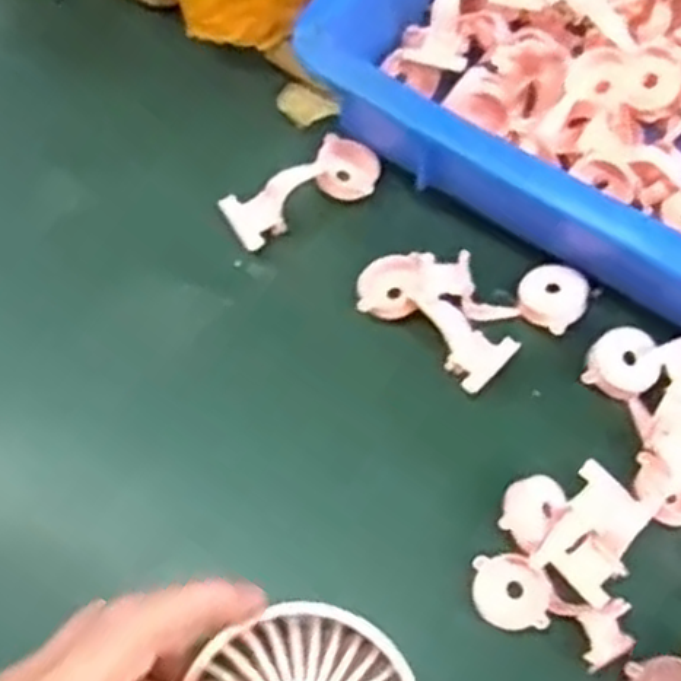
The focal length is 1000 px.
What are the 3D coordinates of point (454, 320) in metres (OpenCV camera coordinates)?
(0.049, -0.009, 0.428)

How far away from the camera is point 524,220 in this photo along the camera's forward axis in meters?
0.448

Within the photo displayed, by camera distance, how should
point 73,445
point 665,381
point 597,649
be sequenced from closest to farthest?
1. point 597,649
2. point 665,381
3. point 73,445

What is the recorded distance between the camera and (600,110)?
433 millimetres

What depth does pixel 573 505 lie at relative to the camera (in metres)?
0.401

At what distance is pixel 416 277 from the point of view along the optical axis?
1.451ft

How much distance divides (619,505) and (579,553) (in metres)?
0.025

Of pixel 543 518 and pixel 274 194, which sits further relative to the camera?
pixel 274 194

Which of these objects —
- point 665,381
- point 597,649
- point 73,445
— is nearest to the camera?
point 597,649

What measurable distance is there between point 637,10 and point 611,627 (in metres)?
0.279

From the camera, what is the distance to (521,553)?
15.41 inches

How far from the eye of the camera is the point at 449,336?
0.429 meters

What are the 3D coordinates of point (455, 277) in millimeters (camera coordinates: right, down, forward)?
(50, -27, 429)

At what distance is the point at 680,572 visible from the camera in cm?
40.4

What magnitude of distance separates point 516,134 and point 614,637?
0.714 feet

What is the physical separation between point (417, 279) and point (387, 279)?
0.017 m

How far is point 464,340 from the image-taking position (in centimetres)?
42.9

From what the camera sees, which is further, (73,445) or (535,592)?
(73,445)

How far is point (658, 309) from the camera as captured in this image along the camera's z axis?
1.459 ft

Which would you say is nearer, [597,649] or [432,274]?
[597,649]

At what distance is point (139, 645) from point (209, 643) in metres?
0.040

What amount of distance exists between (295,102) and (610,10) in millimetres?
155

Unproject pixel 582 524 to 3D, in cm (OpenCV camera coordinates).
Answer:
(9.6, 7.3, 39.3)
